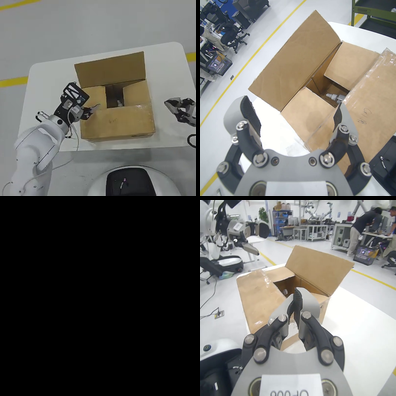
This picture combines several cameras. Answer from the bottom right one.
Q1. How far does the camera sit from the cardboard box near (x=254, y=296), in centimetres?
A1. 28 cm

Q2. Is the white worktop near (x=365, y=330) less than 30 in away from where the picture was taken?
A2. Yes

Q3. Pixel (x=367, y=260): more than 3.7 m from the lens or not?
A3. No

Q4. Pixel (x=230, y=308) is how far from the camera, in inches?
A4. 49 in

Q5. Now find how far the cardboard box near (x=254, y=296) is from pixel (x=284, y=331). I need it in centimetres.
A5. 24 cm

